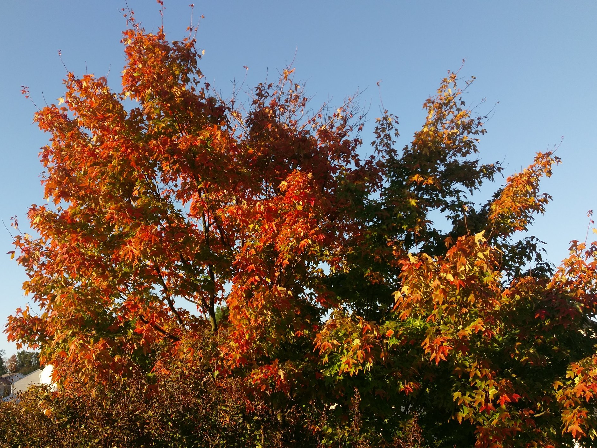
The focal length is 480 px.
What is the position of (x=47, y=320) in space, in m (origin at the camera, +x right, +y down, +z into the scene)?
(-4.26, 1.64, 7.87)

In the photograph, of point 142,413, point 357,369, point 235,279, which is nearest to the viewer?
point 142,413

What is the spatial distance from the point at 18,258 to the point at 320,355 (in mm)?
5539

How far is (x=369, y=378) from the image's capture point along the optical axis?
23.6 feet

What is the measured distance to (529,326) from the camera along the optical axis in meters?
7.60

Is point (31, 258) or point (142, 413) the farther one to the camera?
point (31, 258)

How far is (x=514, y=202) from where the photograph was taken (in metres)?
9.15

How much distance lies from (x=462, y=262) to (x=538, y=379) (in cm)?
311

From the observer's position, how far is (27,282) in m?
7.97

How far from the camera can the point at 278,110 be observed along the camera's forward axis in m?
11.6

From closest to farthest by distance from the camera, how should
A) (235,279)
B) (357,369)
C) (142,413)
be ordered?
(142,413) < (357,369) < (235,279)

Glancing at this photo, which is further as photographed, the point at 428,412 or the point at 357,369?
the point at 428,412

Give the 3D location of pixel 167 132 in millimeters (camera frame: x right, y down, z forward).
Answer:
(-2501, -1743, 8997)

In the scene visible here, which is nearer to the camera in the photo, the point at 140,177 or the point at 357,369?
the point at 357,369

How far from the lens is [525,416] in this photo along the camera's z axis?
731 cm

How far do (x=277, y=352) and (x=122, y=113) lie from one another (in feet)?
17.5

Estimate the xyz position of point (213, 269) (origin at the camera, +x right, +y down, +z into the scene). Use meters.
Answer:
(-1.57, 0.84, 8.74)

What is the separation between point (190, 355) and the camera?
7.30 meters

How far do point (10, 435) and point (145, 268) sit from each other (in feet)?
10.8

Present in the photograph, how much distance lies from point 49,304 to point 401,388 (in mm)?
5877

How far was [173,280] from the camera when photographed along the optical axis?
865 cm

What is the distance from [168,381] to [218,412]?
0.82 metres

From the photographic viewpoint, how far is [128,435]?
204 inches
